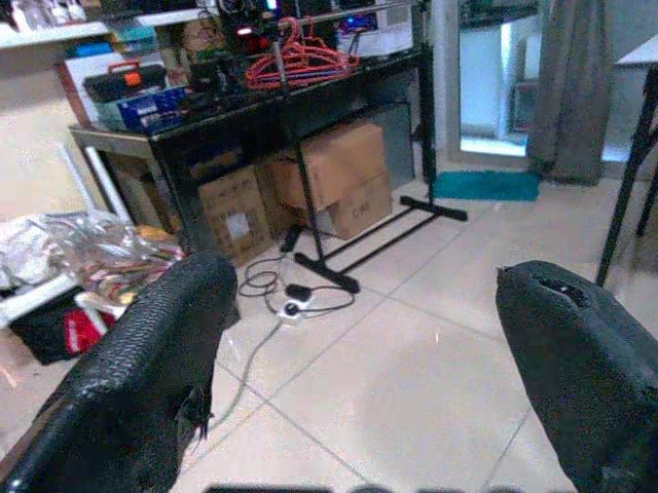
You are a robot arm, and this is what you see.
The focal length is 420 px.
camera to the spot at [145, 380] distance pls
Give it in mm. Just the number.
61
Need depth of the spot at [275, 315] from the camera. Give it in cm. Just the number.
141.0
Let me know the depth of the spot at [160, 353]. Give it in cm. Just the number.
6.5
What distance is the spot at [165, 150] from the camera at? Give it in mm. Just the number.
1116
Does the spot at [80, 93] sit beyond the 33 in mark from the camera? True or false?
True.
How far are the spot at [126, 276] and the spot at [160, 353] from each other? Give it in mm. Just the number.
1243
